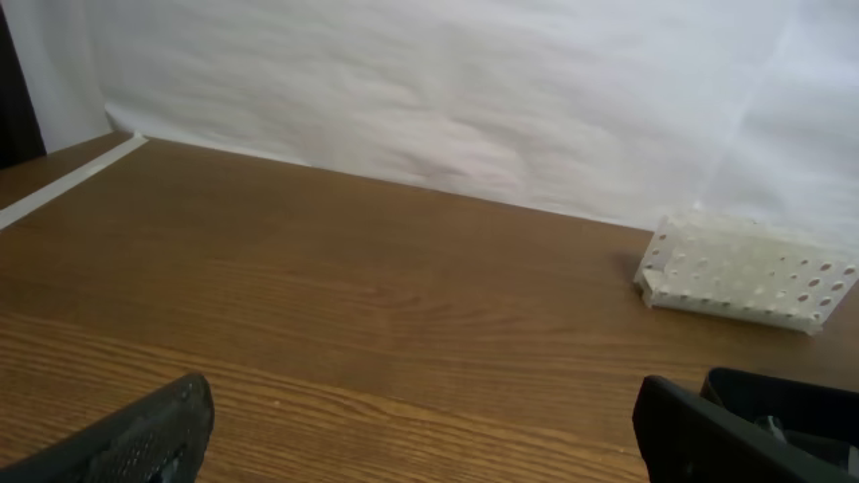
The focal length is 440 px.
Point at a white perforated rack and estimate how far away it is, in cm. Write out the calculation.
Position in the image: (745, 273)
Edges: (739, 318), (755, 223)
Span in pixels = sqrt((755 - 739)**2 + (318 - 223)**2) = 96 px
Real span ~ 10.0 cm
Distance = focal length * real span / span in pixels = 440 * 10.0 / 96 = 45.8 cm
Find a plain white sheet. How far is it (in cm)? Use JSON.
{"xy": [404, 81], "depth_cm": 56.4}
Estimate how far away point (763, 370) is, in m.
0.385
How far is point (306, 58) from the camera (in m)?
0.568
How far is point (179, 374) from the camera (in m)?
0.301
